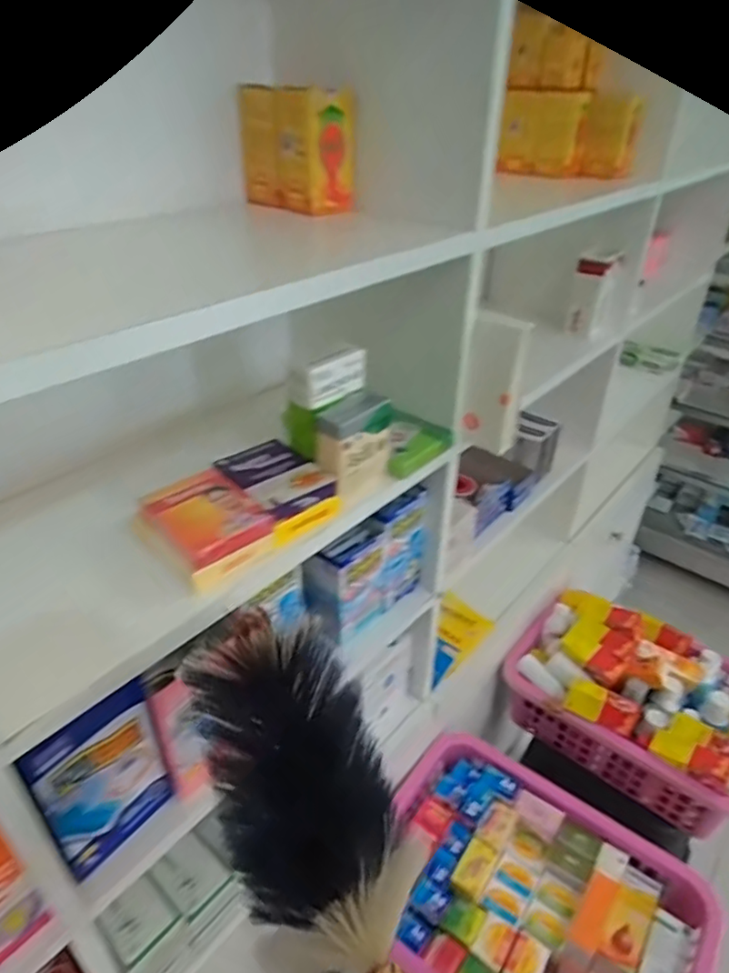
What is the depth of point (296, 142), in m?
0.555
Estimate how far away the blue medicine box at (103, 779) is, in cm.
47.5
